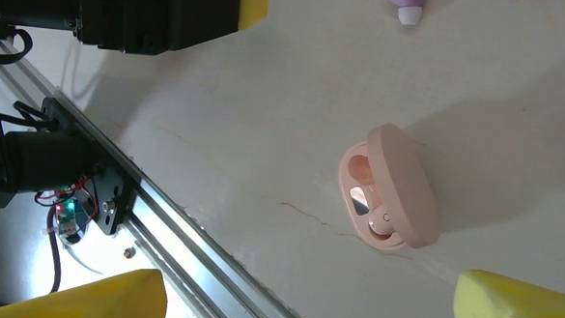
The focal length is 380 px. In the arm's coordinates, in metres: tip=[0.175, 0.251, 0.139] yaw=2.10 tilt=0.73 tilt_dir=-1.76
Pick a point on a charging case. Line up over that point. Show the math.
Charging case: at (390, 202)
Spot straight below the gripper: (415, 230)
Error right in the picture ≈ -0.010 m
Error up in the picture ≈ 0.011 m
Picture right, in the arm's axes = (cos(yaw), sin(yaw)) = (cos(2.10), sin(2.10)) = (-0.505, 0.863)
Picture up, in the arm's axes = (-sin(yaw), cos(yaw)) = (-0.863, -0.505)
Move = error right × picture right + error up × picture up = -0.010 × (-0.505, 0.863) + 0.011 × (-0.863, -0.505) = (-0.004, -0.014) m
New position = tip + move = (0.175, 0.251) + (-0.004, -0.014) = (0.171, 0.237) m
Distance to move = √((-0.004)² + (-0.014)²) = 0.015 m
Lined up to begin with (within 0.02 m)? 0.015 < 0.02, so yes
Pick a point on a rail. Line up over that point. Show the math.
Rail: at (191, 241)
Spot straight below the gripper: (415, 230)
Error right in the picture ≈ -0.208 m
Error up in the picture ≈ -0.044 m
Picture right, in the arm's axes = (cos(yaw), sin(yaw)) = (cos(2.10), sin(2.10)) = (-0.505, 0.863)
Picture up, in the arm's axes = (-sin(yaw), cos(yaw)) = (-0.863, -0.505)
Move = error right × picture right + error up × picture up = -0.208 × (-0.505, 0.863) + (-0.044) × (-0.863, -0.505) = (0.143, -0.157) m
New position = tip + move = (0.175, 0.251) + (0.143, -0.157) = (0.318, 0.094) m
Distance to move = √(0.143² + (-0.157)²) = 0.212 m
Lined up to begin with (within 0.02 m)? 0.212 ≥ 0.02, so no
